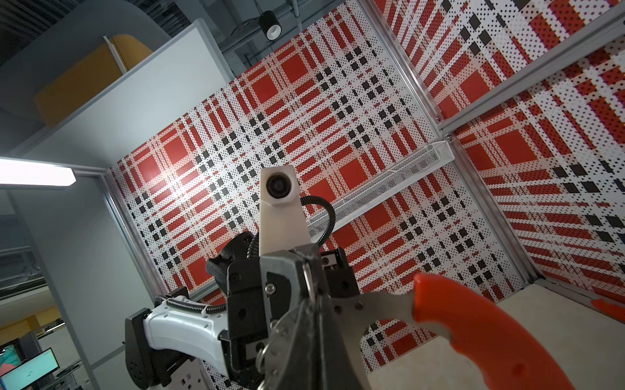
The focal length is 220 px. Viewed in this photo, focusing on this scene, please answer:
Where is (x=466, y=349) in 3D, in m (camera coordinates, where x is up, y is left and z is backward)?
(-0.066, -0.067, -0.097)

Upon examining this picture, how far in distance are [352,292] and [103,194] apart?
957 mm

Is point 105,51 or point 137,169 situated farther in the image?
point 105,51

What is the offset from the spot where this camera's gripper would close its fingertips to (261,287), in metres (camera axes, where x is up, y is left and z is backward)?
(-0.020, 0.041, -0.075)

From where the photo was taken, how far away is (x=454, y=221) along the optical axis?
0.663 m

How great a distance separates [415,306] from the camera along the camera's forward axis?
0.326 feet

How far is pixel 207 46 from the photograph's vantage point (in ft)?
2.550

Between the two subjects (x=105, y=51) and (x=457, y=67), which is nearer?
(x=457, y=67)

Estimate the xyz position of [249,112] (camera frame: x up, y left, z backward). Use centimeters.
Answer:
(24.5, 22.3, -73.1)

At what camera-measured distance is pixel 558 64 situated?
30.5 centimetres

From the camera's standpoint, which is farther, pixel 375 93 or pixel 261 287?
pixel 375 93

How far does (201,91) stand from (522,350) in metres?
0.924

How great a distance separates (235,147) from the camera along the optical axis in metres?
0.734

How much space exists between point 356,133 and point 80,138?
1028 mm

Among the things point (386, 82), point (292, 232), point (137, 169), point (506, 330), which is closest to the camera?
point (506, 330)

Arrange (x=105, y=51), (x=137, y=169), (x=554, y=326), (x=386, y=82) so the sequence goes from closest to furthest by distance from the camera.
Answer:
(x=554, y=326), (x=386, y=82), (x=137, y=169), (x=105, y=51)

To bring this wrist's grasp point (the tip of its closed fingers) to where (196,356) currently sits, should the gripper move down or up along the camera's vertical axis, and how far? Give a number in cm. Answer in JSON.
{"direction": "down", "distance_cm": 16.2}

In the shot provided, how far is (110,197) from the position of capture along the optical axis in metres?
0.753

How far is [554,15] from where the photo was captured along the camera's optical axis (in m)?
0.306

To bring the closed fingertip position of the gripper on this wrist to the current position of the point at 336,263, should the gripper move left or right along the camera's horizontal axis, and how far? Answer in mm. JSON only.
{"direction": "right", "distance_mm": 20}

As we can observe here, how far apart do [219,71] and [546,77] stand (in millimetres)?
852

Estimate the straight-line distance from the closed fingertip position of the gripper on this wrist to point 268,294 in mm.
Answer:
69

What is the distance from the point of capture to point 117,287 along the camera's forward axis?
788 mm

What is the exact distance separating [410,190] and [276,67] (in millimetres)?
572

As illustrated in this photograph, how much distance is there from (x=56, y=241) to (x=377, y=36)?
132.6 cm

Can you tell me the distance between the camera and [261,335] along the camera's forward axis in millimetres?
162

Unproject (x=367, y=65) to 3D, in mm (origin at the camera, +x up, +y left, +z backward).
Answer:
(375, -163, -697)
